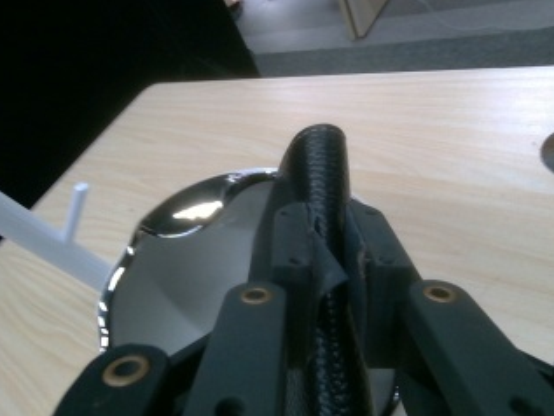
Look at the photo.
the spot at (x=360, y=137)/the spot at (x=525, y=180) closer to camera - the spot at (x=525, y=180)
Euclidean the spot at (x=338, y=27)–the spot at (x=360, y=137) - 1713 millimeters
the spot at (x=271, y=98) camera range - 409 millimeters
the spot at (x=353, y=131) / the spot at (x=277, y=299) distance - 274 millimeters
the spot at (x=463, y=277) ↔ the spot at (x=525, y=180) distance - 76 millimeters
closest to lens, the spot at (x=277, y=299) or the spot at (x=353, y=131) - the spot at (x=277, y=299)
